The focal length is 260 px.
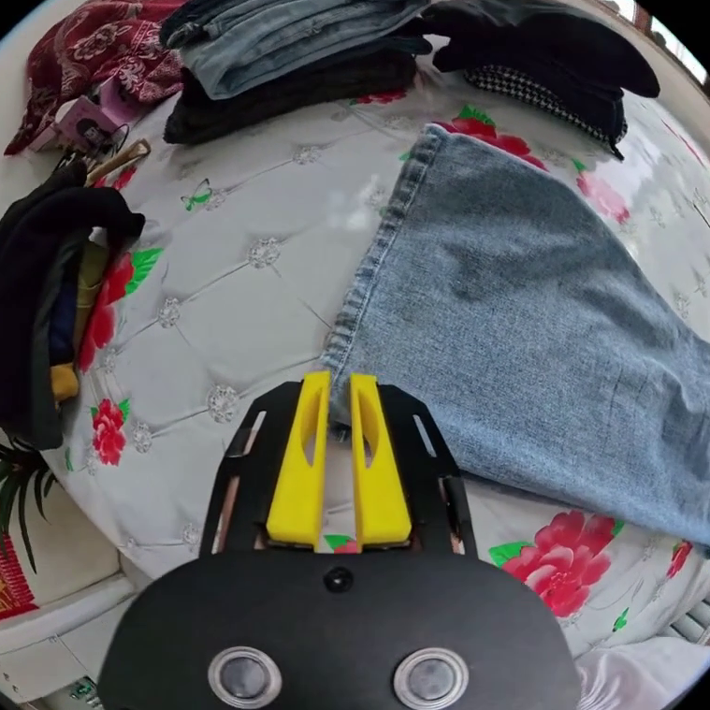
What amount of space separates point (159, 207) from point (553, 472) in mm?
943

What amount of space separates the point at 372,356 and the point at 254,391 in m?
0.181

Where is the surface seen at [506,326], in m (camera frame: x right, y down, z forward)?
(0.202, -0.042, 0.317)

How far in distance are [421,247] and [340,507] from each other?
1.226 ft

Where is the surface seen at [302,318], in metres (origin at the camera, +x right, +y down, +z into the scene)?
(-0.077, -0.054, 0.377)

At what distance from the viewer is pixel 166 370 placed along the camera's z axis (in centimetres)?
39.8

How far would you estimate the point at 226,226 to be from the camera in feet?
1.428

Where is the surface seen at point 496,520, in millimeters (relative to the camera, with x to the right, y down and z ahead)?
(201, 226, 287)

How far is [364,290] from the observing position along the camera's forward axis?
0.343 meters

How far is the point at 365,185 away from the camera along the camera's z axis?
0.411 meters

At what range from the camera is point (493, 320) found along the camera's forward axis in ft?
1.051

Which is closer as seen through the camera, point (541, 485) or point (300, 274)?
point (541, 485)

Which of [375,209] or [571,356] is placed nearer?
[571,356]

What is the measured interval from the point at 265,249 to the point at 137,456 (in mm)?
465

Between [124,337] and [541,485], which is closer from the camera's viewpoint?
[541,485]

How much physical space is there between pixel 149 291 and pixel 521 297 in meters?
0.670

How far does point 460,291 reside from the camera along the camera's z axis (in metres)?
0.330

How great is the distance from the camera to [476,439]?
292mm

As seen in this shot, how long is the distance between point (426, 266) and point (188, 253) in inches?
17.45

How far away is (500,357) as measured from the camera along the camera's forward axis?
0.312 meters

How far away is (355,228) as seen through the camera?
0.395 meters
